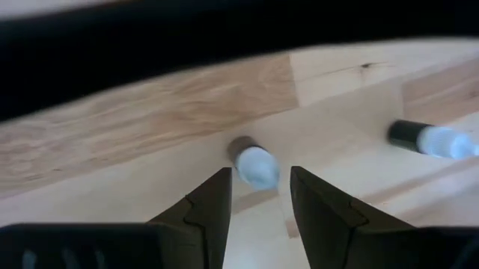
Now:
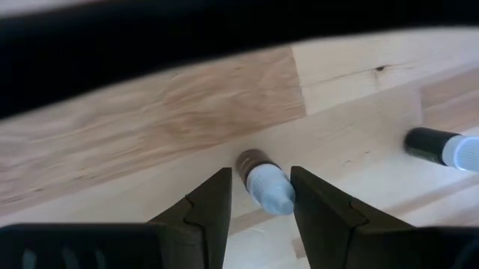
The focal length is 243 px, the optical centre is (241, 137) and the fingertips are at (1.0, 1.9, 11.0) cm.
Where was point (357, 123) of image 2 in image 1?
[344, 115]
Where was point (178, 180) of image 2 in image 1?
[181, 163]
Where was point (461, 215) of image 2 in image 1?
[439, 202]
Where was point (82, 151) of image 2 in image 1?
[97, 135]
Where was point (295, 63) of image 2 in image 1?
[289, 60]
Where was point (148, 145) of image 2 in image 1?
[155, 130]
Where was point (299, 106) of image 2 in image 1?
[293, 98]
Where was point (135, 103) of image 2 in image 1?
[144, 92]
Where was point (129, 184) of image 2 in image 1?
[137, 166]
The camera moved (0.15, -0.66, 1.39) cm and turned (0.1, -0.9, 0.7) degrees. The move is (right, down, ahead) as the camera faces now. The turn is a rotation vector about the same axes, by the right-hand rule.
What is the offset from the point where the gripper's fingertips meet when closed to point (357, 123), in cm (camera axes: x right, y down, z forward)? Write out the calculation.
In image 1: (344, 115)
Lens distortion: small
Corrected for the turn = (344, 115) rotated by (-0.1, 0.9, -0.7) degrees = (348, 114)
Disparity in x = 348 - 357 = -9 px, too small to triangulate
Depth ~ 13.9 cm
Right of the camera = (x - centre x) * depth / focal length = (357 - 241) * 13.9 / 243 = 6.6 cm
Down from the camera = (y - centre y) * depth / focal length = (123 - 137) * 13.9 / 243 = -0.8 cm
Offset = (right, down, depth) - fingertips = (6.6, -0.8, 13.9) - (1.0, 1.9, 11.0) = (5.6, -2.7, 2.9) cm
If I closed now, would that point be between the fingertips? no
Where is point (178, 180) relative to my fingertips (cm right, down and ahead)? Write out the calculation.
In image 1: (181, 163)
Lens distortion: small
Corrected for the turn = (181, 163) rotated by (-0.1, 0.9, -0.7) degrees = (185, 164)
Disparity in y = 164 - 180 = -16 px
Pixels from centre = 164 - 137 = 27 px
Depth = (focal length * move down - pixels from centre * move ahead) / disparity = (243 * (-0.66) - 27 * 1.39) / (-16) = (-160.38 - 37.53) / (-16) = -197.91 / (-16) = 12.4 cm
Right of the camera = (x - centre x) * depth / focal length = (178 - 241) * 12.4 / 243 = -3.2 cm
Down from the camera = (y - centre y) * depth / focal length = (180 - 137) * 12.4 / 243 = 2.2 cm
Offset = (right, down, depth) - fingertips = (-3.2, 2.2, 12.4) - (1.0, 1.9, 11.0) = (-4.2, 0.3, 1.4) cm
If I closed now, would that point be between the fingertips? maybe
